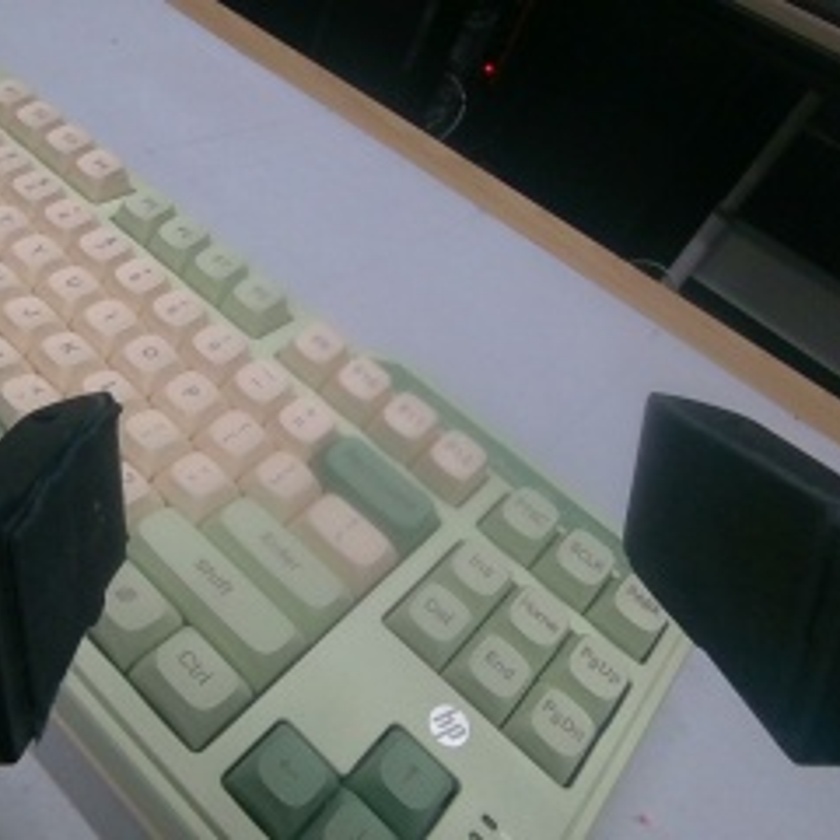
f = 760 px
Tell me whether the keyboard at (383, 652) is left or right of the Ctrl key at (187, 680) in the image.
right
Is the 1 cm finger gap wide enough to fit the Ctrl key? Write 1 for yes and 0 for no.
0
